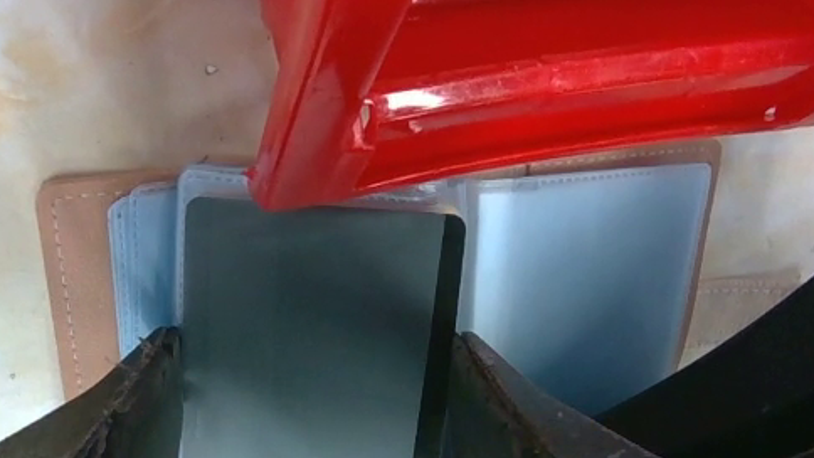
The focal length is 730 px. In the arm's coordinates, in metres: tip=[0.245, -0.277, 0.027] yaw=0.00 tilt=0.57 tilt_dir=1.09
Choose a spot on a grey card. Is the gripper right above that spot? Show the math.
Grey card: at (308, 357)
Where the gripper would land: (319, 350)
Gap right in the picture ≈ -0.003 m
Gap up in the picture ≈ 0.000 m
Picture right, in the arm's axes = (cos(yaw), sin(yaw)) = (cos(0.00), sin(0.00)) = (1.000, 0.000)
Picture up, in the arm's axes = (-sin(yaw), cos(yaw)) = (0.000, 1.000)
Move = gap right × picture right + gap up × picture up = -0.003 × (1.000, 0.000) + 0.000 × (0.000, 1.000) = (-0.003, 0.000) m
New position = tip + move = (0.245, -0.277) + (-0.003, 0.000) = (0.242, -0.277) m
Length of the move = √((-0.003)² + 0.000²) = 0.003 m
Lined up (within 0.02 m)? 0.003 < 0.02, so yes
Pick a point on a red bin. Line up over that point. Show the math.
Red bin: at (335, 22)
Where the gripper would land: (319, 350)
Gap right in the picture ≈ -0.016 m (as if seen from straight overhead; perspective puts the point's pixel right of the landing spot)
Gap up in the picture ≈ 0.067 m
Picture right, in the arm's axes = (cos(yaw), sin(yaw)) = (cos(0.00), sin(0.00)) = (1.000, 0.000)
Picture up, in the arm's axes = (-sin(yaw), cos(yaw)) = (0.000, 1.000)
Move = gap right × picture right + gap up × picture up = -0.016 × (1.000, 0.000) + 0.067 × (0.000, 1.000) = (-0.016, 0.067) m
New position = tip + move = (0.245, -0.277) + (-0.016, 0.067) = (0.229, -0.210) m
Length of the move = √((-0.016)² + 0.067²) = 0.069 m
Already lined up (within 0.02 m)? 0.069 ≥ 0.02, so no
